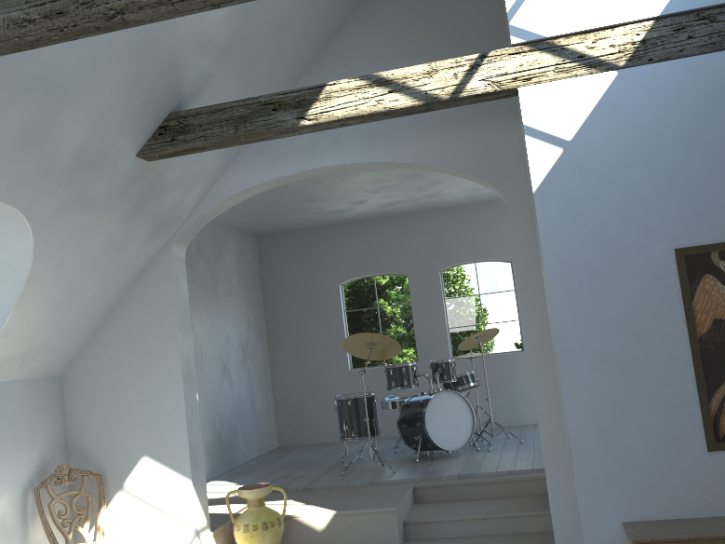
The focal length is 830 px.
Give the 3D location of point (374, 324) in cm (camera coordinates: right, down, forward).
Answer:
(16, 72, 1134)

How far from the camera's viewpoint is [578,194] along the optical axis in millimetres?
4504

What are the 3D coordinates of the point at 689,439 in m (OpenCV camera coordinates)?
(1.67, 0.86, 4.32)

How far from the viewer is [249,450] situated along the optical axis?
33.9 feet

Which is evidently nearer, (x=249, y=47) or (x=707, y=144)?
(x=707, y=144)

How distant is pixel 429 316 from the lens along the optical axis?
437 inches

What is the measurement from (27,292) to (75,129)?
1.31 meters

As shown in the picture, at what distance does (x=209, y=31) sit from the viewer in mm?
4782

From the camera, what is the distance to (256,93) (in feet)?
19.1

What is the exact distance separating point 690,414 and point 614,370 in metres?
0.43

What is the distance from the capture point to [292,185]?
27.5ft

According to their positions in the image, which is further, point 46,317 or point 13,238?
point 46,317

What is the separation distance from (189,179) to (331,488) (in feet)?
11.2

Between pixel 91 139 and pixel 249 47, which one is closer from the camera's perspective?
pixel 91 139

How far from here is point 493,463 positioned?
7973mm

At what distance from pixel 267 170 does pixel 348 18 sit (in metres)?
1.30

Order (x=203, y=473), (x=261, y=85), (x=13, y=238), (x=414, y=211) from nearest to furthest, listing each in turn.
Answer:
(x=13, y=238) < (x=261, y=85) < (x=203, y=473) < (x=414, y=211)

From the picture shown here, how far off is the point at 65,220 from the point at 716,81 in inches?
149

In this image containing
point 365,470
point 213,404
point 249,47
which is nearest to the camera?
point 249,47

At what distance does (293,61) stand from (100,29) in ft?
9.55

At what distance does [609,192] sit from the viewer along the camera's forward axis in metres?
4.47

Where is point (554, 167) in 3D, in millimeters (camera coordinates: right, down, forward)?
(1047, -573, 4537)

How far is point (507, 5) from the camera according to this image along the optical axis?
4.64 m
